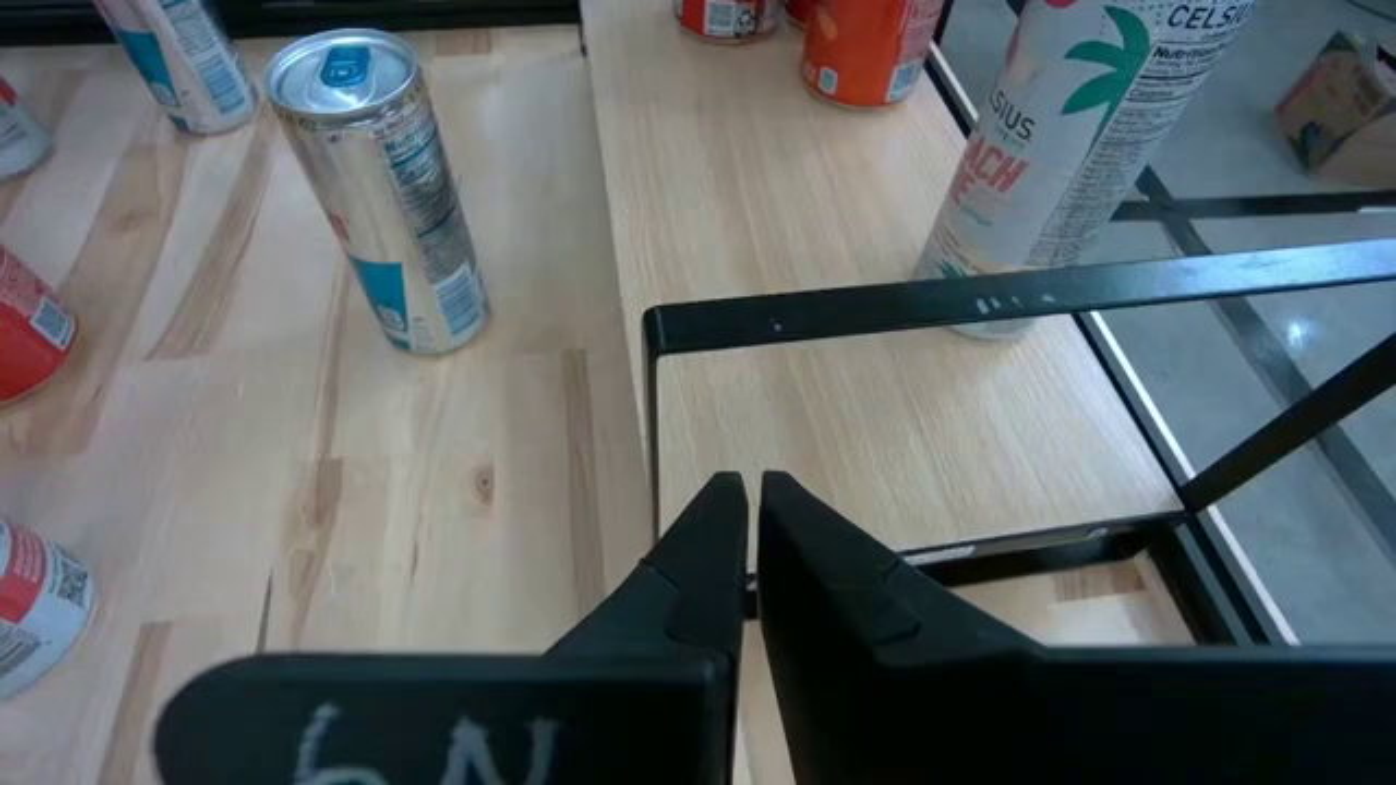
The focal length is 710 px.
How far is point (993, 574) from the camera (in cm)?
28.5
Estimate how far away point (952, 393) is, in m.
0.28
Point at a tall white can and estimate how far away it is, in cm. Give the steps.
Position in the image: (1067, 131)
Edge pixels: (997, 80), (1136, 173)
Apparent span = √((1136 - 997)² + (173 - 80)²) = 167 px
Real span ≈ 5.4 cm
Distance = focal length · real span / apparent span = 710 · 5.4 / 167 = 23.0 cm
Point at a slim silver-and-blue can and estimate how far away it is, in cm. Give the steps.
Position in the image: (393, 186)
Edge pixels: (328, 216), (448, 161)
Apparent span = √((448 - 328)² + (216 - 161)²) = 132 px
Real span ≈ 5.0 cm
Distance = focal length · real span / apparent span = 710 · 5.0 / 132 = 26.9 cm
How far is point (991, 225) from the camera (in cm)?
25.4
